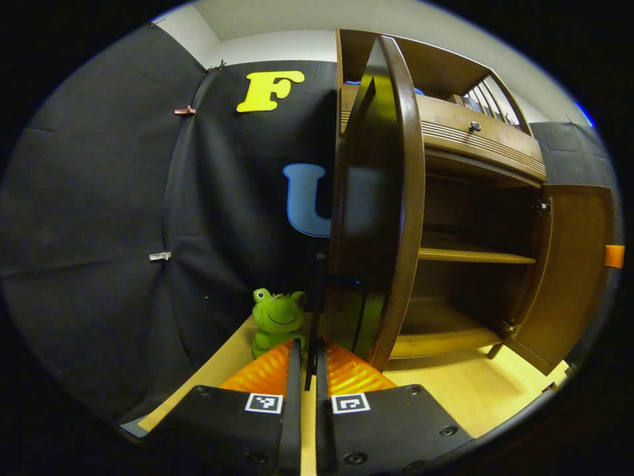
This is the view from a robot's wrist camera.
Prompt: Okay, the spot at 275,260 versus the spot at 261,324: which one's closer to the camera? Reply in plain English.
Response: It's the spot at 261,324.

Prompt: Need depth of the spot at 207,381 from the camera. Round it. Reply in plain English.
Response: That's 30 centimeters.

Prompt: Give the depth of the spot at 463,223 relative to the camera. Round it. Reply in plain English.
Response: Its depth is about 66 centimeters.

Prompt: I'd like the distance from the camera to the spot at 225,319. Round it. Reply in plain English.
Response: I'd say 86 centimeters.

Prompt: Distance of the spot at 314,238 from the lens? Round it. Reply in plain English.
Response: Depth: 80 centimeters.

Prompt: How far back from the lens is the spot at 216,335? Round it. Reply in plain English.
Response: Approximately 84 centimeters.

